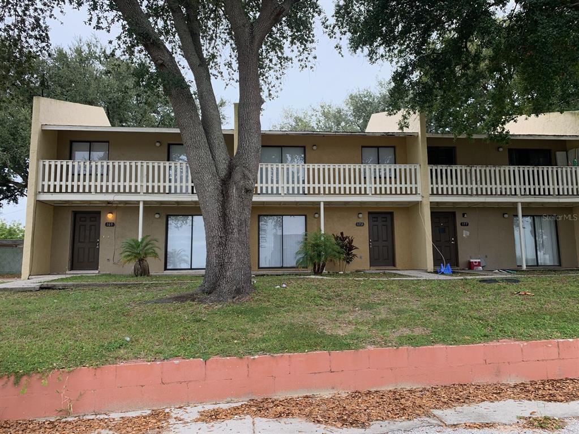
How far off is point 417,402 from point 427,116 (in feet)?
40.5

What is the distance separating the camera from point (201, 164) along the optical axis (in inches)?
274

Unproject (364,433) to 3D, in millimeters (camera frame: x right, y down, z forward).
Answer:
(651, 1888, 3369)

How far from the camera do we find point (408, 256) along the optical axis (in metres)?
13.8

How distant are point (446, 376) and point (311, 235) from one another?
7.25 m

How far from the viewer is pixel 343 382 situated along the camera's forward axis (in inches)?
173

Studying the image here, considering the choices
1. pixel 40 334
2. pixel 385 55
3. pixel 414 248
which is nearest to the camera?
pixel 40 334

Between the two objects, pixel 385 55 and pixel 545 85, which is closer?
pixel 545 85

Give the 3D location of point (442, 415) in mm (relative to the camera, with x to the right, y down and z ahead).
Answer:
(1485, 1928, 3756)

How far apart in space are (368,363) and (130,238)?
1059 centimetres

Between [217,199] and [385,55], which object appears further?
[385,55]

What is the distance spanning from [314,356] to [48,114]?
12.0 m

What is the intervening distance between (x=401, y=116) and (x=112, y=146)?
10133 mm

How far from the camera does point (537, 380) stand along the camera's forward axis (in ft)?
15.5

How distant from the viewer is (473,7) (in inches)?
336

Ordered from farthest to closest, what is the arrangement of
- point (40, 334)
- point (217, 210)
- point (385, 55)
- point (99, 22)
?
point (385, 55) → point (99, 22) → point (217, 210) → point (40, 334)

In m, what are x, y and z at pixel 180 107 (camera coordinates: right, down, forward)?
(-2.02, -2.04, 7.18)

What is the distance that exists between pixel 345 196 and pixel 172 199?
547 cm

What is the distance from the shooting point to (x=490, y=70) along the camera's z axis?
10648 millimetres

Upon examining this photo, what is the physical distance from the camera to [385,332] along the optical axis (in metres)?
5.27

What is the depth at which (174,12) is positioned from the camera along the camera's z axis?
7781mm

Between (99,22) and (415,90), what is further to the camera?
(415,90)

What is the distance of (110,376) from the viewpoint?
13.1ft
